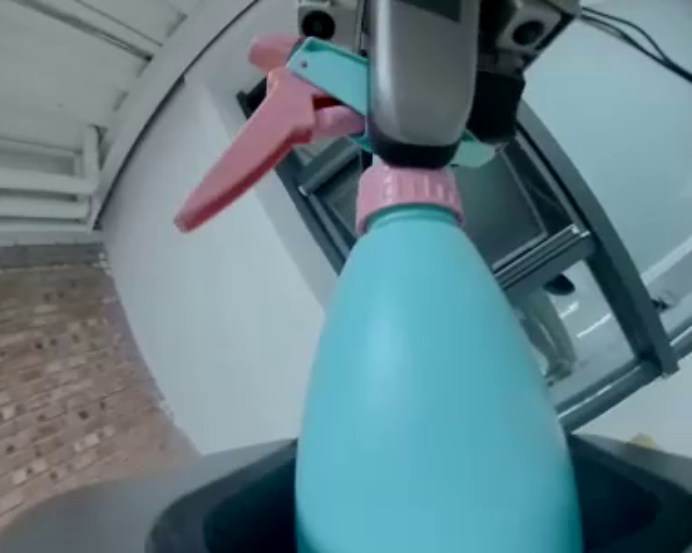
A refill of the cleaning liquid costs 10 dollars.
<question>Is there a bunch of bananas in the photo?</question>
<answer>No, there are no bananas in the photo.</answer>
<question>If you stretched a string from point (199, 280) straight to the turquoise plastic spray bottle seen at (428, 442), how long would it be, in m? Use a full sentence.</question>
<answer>distance from point (199, 280) to the turquoise plastic spray bottle seen at (428, 442) is roughly 1.252m</answer>
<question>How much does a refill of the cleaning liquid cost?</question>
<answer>A refill costs 10 dollars.</answer>
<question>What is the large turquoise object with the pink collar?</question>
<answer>A spray bottle</answer>
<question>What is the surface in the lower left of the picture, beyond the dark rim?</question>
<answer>It is a brick wall.</answer>
